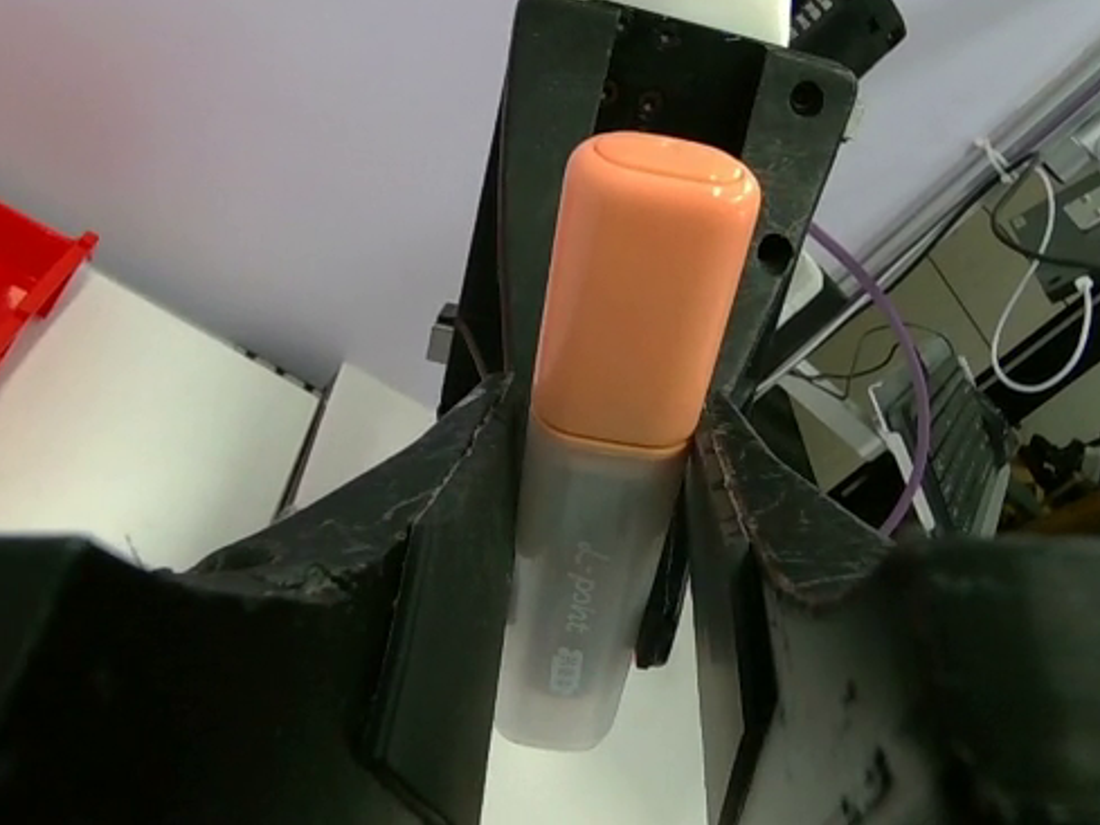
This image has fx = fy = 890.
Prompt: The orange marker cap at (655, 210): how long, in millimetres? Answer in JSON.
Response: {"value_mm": 41}

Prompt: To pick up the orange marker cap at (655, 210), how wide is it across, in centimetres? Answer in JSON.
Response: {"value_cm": 2.3}

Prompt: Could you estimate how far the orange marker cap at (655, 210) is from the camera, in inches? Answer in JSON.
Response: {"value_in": 4.1}

